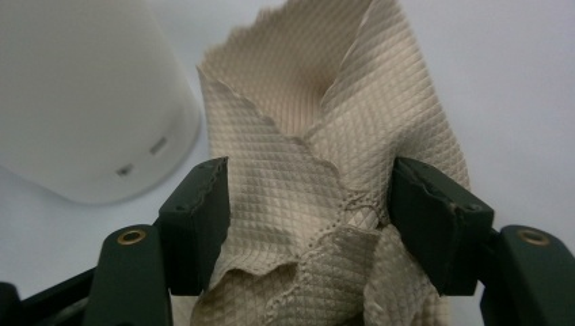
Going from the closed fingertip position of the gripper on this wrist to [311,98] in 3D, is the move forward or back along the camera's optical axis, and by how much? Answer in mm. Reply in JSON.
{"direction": "forward", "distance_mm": 25}

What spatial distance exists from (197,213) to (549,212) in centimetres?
13.6

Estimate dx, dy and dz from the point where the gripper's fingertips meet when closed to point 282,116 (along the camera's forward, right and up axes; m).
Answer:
(0.020, -0.011, 0.027)

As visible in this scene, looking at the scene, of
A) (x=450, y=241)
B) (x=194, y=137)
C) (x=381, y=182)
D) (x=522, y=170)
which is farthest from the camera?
(x=194, y=137)

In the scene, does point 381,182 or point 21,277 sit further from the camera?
point 21,277

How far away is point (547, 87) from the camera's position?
0.147 metres

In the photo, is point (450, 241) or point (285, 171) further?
point (285, 171)

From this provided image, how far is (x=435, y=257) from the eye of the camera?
7.2cm

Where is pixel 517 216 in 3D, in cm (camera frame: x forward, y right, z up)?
(11.9, 9.4, -2.2)

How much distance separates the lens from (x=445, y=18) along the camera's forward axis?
0.585 feet

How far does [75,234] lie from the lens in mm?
138

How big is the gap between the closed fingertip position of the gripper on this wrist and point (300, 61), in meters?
0.055

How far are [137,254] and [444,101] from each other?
150 millimetres

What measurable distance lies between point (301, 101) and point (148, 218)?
8.8 centimetres

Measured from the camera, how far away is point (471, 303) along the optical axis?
0.093m

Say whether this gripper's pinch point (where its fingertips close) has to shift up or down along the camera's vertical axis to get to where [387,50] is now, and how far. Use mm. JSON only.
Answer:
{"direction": "up", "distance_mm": 43}

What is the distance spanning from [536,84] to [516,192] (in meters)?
0.065

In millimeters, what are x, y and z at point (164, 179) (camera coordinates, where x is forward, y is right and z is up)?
(147, -61, -9)

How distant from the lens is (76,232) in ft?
0.453

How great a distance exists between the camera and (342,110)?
0.095m

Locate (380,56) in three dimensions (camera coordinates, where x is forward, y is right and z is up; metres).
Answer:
(0.096, 0.030, 0.035)

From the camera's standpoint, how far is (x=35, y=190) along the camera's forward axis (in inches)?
6.00

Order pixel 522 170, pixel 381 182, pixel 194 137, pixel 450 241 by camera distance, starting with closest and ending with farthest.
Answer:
pixel 450 241 < pixel 381 182 < pixel 522 170 < pixel 194 137

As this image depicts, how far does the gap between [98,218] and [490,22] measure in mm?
239

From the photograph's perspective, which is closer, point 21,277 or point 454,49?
point 21,277

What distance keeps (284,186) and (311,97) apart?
5.8cm

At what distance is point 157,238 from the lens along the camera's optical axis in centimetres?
6.6
